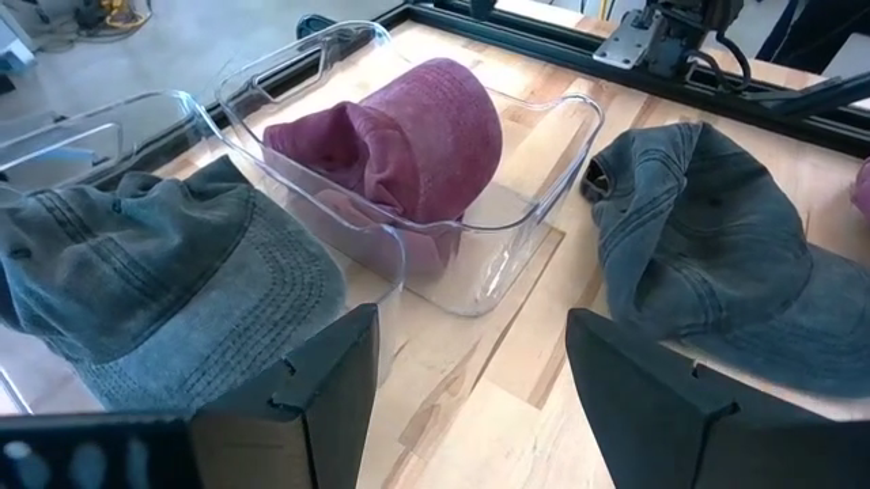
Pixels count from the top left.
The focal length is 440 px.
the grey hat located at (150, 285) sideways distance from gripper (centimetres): 16.1 left
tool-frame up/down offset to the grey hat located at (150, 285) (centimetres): 4.1 down
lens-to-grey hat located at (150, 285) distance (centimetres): 22.8
